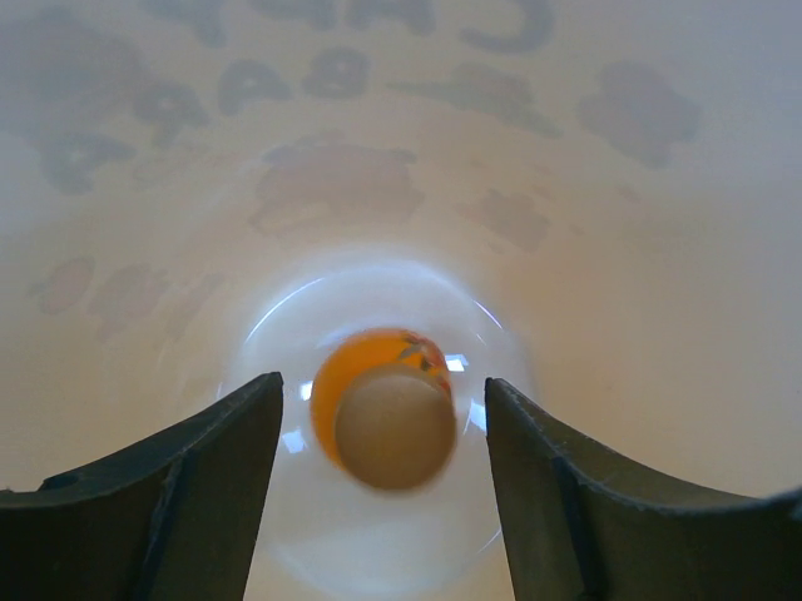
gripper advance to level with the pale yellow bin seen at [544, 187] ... 2 in.
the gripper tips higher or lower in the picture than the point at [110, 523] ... Higher.
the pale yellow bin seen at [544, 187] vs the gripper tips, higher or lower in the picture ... Higher.
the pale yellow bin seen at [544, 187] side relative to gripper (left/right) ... Right.
